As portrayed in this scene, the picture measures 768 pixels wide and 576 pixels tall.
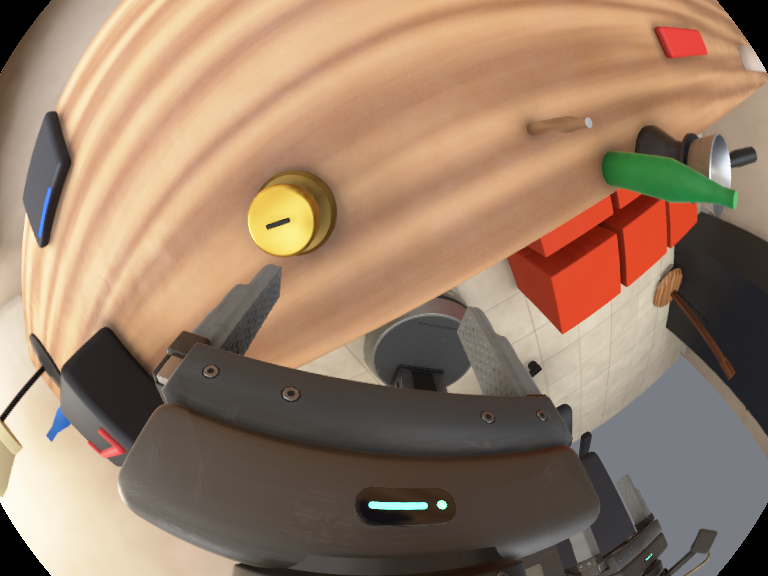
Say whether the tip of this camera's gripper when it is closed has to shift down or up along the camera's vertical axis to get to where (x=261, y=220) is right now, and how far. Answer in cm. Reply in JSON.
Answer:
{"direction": "up", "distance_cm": 6.1}

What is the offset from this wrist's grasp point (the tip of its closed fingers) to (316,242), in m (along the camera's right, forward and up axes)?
(-0.056, 0.079, 0.049)

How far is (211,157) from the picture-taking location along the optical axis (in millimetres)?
198

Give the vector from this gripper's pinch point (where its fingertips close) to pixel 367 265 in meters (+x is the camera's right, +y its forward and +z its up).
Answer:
(-0.011, 0.102, 0.030)

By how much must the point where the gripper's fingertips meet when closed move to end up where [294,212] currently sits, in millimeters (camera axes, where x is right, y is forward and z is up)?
(-62, 34, 65)

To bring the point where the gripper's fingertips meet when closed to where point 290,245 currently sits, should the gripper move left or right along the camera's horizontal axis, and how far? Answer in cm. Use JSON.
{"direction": "left", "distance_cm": 6.8}

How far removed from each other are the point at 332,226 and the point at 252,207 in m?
0.07

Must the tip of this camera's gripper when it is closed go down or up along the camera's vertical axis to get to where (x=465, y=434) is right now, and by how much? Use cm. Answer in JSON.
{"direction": "down", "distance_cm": 2.7}

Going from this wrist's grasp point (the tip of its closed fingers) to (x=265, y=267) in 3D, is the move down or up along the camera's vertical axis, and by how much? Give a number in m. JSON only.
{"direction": "up", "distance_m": 0.019}

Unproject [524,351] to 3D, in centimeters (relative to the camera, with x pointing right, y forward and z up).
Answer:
(89.6, 149.7, -40.5)

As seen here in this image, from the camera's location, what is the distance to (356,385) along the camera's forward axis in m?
0.06

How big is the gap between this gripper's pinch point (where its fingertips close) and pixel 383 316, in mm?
130

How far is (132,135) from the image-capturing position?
0.556 ft

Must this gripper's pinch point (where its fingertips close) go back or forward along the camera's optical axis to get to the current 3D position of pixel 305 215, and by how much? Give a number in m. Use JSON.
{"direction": "forward", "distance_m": 0.036}

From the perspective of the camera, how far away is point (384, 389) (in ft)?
0.21

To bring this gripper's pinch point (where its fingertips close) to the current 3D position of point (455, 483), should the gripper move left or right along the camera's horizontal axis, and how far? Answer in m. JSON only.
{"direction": "right", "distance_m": 0.020}

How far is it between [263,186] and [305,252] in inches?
2.88

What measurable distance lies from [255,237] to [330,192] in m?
0.07

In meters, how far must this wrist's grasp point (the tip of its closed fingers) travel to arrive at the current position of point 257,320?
0.07

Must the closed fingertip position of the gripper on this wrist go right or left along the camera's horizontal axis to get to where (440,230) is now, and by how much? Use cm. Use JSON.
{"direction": "right", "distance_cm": 5.8}
